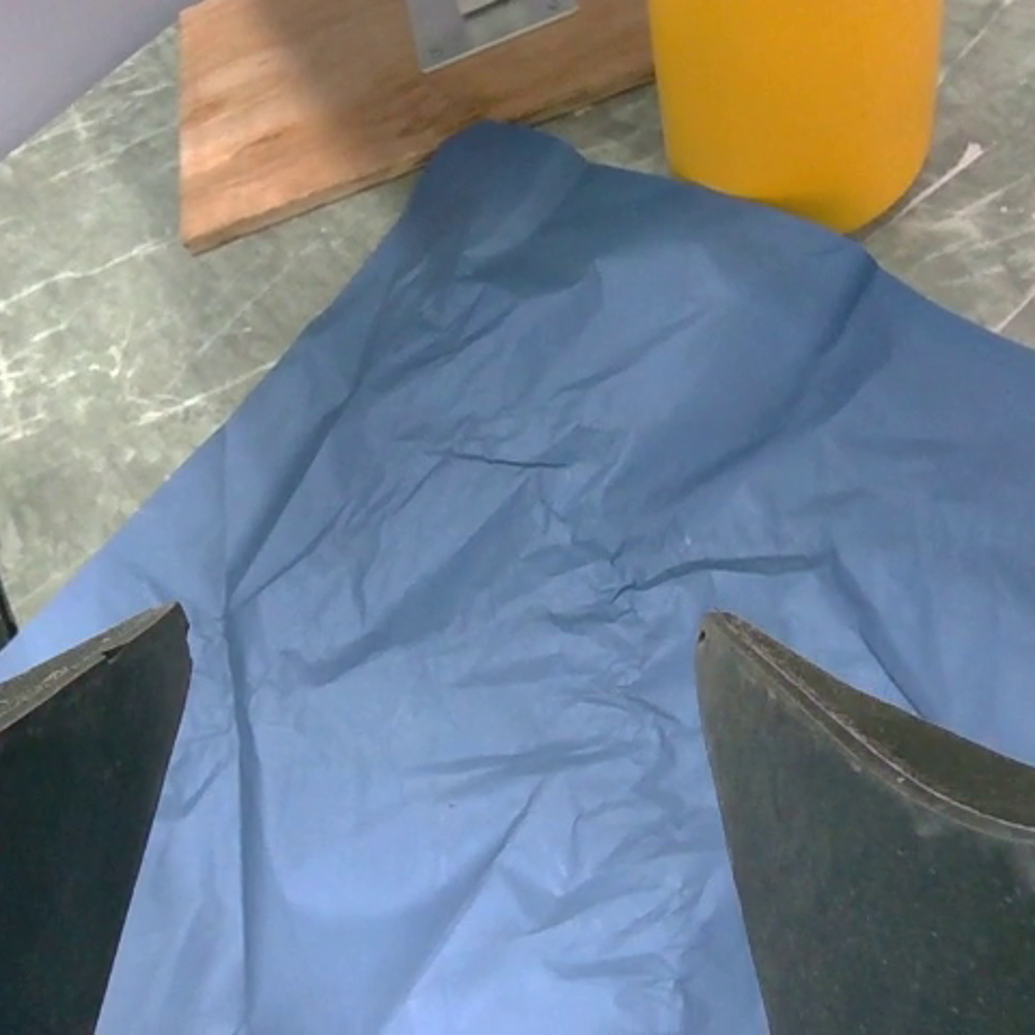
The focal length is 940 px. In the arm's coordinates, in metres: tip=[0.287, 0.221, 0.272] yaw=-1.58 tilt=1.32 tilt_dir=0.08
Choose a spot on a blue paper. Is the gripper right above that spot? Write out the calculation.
Blue paper: at (624, 419)
Where the gripper would land: (671, 818)
Gap right in the image ≈ -0.002 m
Gap up in the image ≈ 0.166 m
Image right, in the arm's axes = (cos(yaw), sin(yaw)) = (cos(-1.58), sin(-1.58)) = (-0.009, -1.000)
Image up, in the arm's axes = (-sin(yaw), cos(yaw)) = (1.000, -0.009)
Move = gap right × image right + gap up × image up = -0.002 × (-0.009, -1.000) + 0.166 × (1.000, -0.009) = (0.166, 0.001) m
New position = tip + move = (0.287, 0.221) + (0.166, 0.001) = (0.453, 0.222) m
Length of the move = √(0.166² + 0.001²) = 0.166 m
Lined up (within 0.02 m)? 0.166 ≥ 0.02, so no
